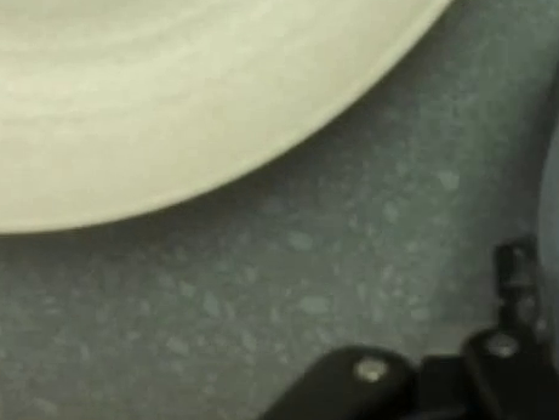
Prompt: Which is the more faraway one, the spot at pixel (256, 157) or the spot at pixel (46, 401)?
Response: the spot at pixel (46, 401)

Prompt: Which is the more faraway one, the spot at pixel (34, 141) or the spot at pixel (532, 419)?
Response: the spot at pixel (34, 141)

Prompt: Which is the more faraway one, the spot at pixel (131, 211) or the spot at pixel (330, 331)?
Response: the spot at pixel (330, 331)

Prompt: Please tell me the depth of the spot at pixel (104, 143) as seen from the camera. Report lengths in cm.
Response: around 20.0 cm

